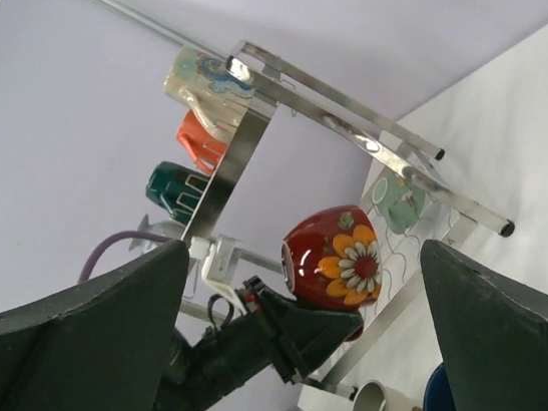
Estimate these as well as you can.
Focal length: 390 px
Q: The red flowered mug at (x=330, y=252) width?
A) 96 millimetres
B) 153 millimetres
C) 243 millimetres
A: A
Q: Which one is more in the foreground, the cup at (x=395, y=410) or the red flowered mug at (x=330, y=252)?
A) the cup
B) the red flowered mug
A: B
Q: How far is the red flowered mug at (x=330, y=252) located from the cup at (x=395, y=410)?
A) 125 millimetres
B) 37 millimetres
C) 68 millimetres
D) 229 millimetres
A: D
